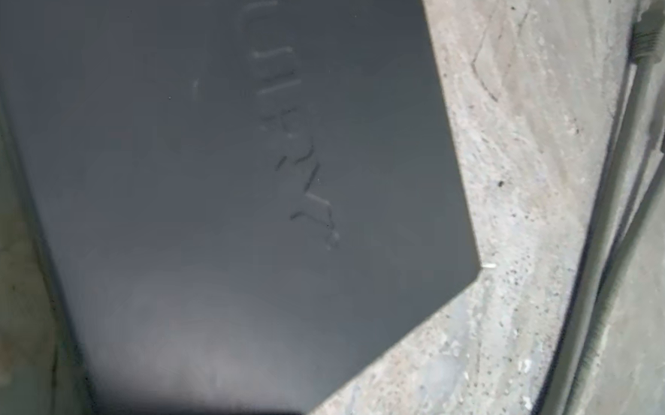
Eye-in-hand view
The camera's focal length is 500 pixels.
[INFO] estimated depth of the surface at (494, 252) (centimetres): 20.3
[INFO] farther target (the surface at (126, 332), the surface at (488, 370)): surface at (488, 370)
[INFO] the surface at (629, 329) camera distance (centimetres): 28.6
